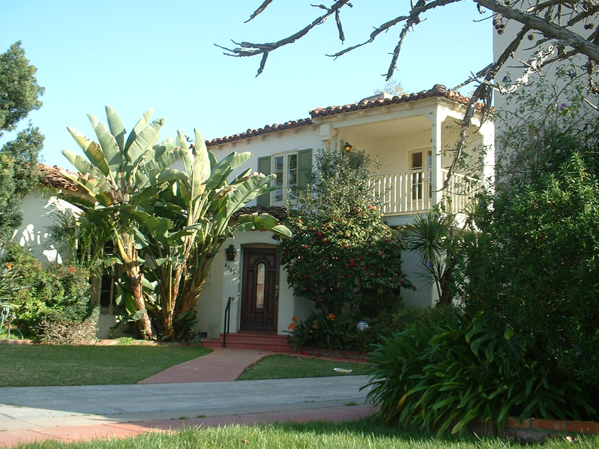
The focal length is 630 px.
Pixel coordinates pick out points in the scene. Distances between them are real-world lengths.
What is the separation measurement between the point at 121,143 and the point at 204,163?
1.91 meters

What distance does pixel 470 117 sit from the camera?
743cm

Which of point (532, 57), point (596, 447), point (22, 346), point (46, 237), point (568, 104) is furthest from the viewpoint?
point (46, 237)

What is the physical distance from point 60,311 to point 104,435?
29.5 feet

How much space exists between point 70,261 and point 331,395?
8.22m

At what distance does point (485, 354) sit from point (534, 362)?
45 cm

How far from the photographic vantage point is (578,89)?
26.0 ft

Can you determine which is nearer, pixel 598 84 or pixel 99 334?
pixel 598 84

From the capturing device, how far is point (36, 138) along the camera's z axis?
567 inches

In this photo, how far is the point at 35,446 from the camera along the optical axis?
469cm

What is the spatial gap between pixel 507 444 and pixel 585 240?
1.85 meters

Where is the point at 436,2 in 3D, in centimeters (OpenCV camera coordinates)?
(164, -267, 750)

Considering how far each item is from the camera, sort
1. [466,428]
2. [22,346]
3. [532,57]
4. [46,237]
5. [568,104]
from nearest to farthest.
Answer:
[466,428] < [532,57] < [568,104] < [22,346] < [46,237]

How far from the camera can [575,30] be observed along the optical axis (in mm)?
11297

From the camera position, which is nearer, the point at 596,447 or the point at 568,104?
the point at 596,447

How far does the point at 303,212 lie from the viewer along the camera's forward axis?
15836 millimetres

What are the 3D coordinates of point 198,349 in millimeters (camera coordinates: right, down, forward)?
(-2428, 3015, 15094)

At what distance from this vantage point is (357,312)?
15.1 m

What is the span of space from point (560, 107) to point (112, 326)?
1214 cm

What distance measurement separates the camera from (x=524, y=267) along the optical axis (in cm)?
585

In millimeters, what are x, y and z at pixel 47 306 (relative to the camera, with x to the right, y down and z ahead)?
(-5536, 1803, 13750)

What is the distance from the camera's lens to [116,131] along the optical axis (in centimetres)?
1399

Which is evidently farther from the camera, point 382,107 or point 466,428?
point 382,107
